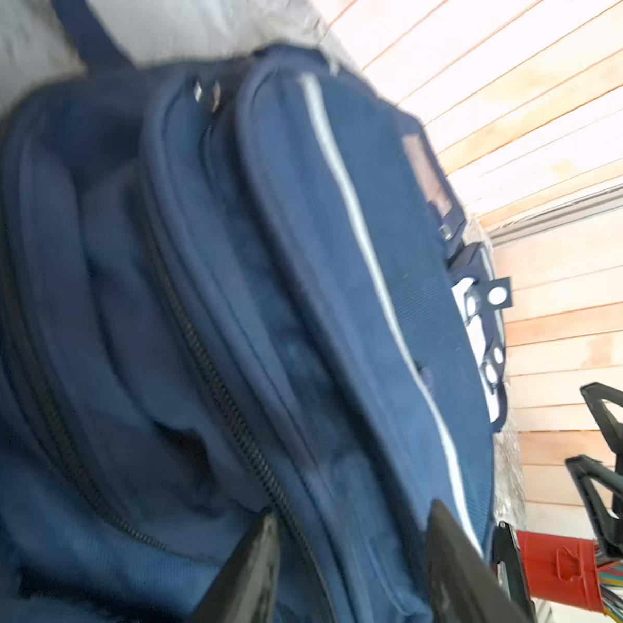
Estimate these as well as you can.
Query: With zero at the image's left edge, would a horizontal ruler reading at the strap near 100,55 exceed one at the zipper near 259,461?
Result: no
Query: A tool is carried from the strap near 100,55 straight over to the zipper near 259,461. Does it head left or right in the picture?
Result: right
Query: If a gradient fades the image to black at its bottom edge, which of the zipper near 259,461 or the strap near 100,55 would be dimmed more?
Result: the zipper
